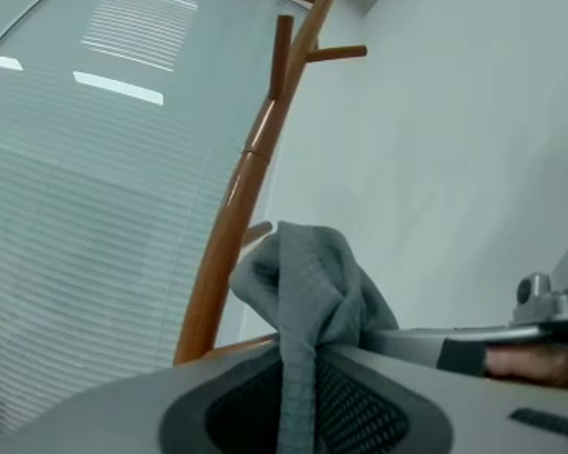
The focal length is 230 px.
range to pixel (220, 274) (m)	0.19
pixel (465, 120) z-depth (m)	0.39
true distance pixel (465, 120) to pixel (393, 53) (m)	0.50
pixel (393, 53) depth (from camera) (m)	0.68
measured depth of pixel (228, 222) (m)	0.21
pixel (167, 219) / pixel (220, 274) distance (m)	0.39
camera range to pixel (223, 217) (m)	0.21
